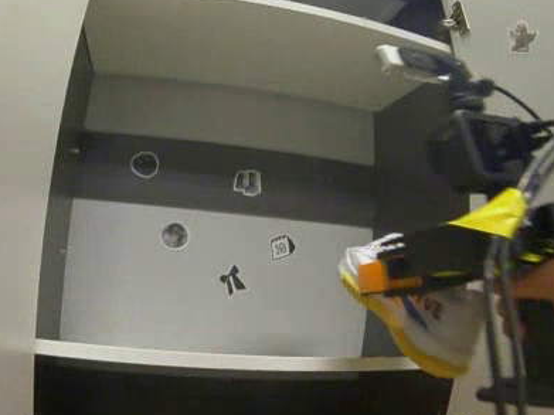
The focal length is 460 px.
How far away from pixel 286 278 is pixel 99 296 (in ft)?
0.94

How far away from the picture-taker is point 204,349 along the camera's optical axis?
64.5cm

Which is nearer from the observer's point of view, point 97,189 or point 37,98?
point 37,98

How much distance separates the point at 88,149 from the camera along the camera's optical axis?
2.038 ft

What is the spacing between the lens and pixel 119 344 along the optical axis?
61.0 cm

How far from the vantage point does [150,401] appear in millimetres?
565

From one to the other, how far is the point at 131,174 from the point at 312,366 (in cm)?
41.0

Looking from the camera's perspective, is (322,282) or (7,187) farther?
(322,282)

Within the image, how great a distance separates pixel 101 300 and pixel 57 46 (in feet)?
1.39

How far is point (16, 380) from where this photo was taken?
0.28 metres

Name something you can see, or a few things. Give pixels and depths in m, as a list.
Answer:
- white-and-grey shoe cabinet (228,27): 0.522 m

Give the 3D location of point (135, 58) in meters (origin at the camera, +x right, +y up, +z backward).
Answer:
(-0.193, 0.248, -0.598)

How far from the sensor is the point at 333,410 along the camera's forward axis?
0.65 metres

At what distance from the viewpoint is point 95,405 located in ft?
1.77

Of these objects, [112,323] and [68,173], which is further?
[112,323]

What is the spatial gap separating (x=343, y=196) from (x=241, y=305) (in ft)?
0.83

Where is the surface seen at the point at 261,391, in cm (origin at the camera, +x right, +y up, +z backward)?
(-1.5, -30.5, -61.4)

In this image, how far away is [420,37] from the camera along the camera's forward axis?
538 millimetres
